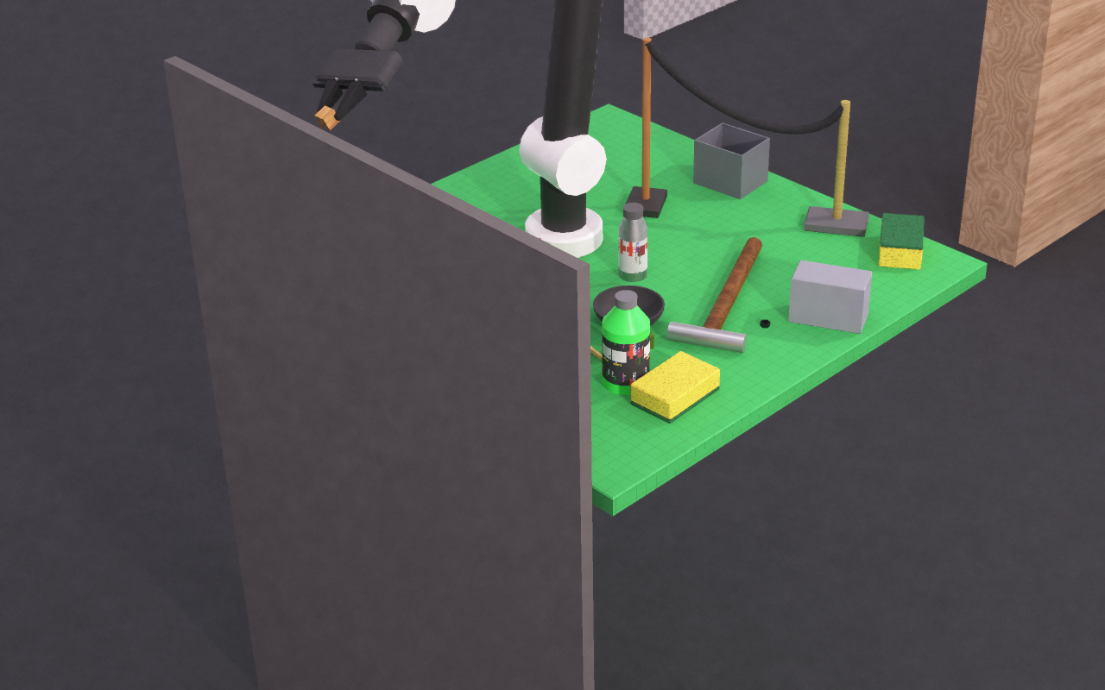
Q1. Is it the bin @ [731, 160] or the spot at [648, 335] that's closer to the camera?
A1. spot at [648, 335]

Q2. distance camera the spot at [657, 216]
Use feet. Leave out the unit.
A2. 9.4

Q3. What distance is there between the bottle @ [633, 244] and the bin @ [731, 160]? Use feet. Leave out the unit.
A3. 1.0

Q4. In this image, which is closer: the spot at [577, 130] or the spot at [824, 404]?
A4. spot at [577, 130]

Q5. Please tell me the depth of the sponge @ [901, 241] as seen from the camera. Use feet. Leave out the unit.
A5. 8.9

